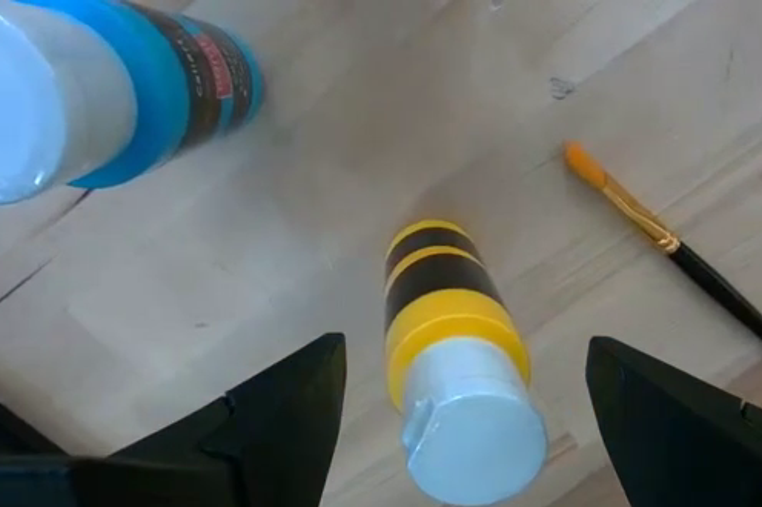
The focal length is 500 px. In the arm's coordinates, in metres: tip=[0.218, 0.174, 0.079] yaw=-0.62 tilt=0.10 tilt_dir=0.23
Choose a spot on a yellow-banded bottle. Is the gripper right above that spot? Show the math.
Yellow-banded bottle: at (452, 361)
Going straight down, the gripper lands at: (470, 367)
Offset right in the image: about -0.005 m
Offset up in the image: about 0.007 m
Image right, in the arm's axes = (cos(yaw), sin(yaw)) = (cos(-0.62), sin(-0.62)) = (0.814, -0.581)
Image up, in the arm's axes = (-sin(yaw), cos(yaw)) = (0.581, 0.814)
Move = offset right * image right + offset up * image up = -0.005 * (0.814, -0.581) + 0.007 * (0.581, 0.814) = (0.000, 0.009) m
Target = tip + move = (0.218, 0.174) + (0.000, 0.009) = (0.218, 0.183) m
Distance to move = sqrt(0.000^2 + 0.009^2) = 0.009 m
Lined up (within 0.02 m)? 0.009 < 0.02, so yes
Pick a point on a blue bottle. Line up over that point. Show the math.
Blue bottle: at (76, 92)
Going straight down, the gripper lands at: (470, 367)
Offset right in the image: about -0.060 m
Offset up in the image: about 0.054 m
Image right, in the arm's axes = (cos(yaw), sin(yaw)) = (cos(-0.62), sin(-0.62)) = (0.814, -0.581)
Image up, in the arm's axes = (-sin(yaw), cos(yaw)) = (0.581, 0.814)
Move = offset right * image right + offset up * image up = -0.060 * (0.814, -0.581) + 0.054 * (0.581, 0.814) = (-0.017, 0.079) m
Target = tip + move = (0.218, 0.174) + (-0.017, 0.079) = (0.201, 0.253) m
Distance to move = sqrt((-0.017)^2 + 0.079^2) = 0.081 m
Already lined up (within 0.02 m)? 0.081 >= 0.02, so no
